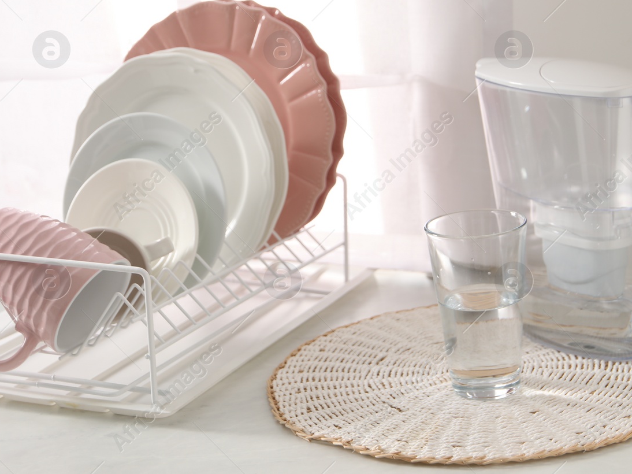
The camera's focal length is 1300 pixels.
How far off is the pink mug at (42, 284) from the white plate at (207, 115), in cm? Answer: about 25.3 cm
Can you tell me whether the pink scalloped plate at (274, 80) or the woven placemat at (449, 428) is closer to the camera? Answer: the woven placemat
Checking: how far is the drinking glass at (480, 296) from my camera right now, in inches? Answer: about 39.5 in
